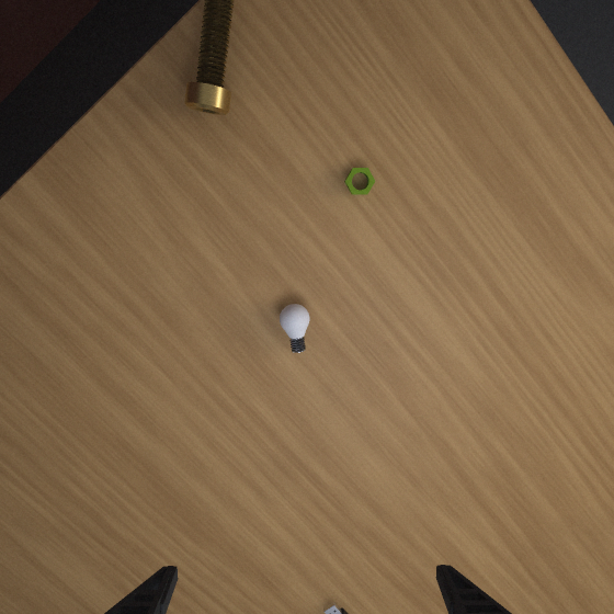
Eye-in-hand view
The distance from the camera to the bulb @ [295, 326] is 376mm.
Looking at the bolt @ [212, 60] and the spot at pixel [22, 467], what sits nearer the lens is the bolt @ [212, 60].
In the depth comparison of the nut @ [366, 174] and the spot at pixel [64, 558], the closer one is the nut @ [366, 174].
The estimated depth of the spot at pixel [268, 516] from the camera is 440mm.
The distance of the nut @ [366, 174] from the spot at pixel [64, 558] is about 427mm.
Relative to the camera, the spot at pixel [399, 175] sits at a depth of 374mm.
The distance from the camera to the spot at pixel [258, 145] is 368mm.
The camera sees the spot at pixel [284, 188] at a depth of 375mm.
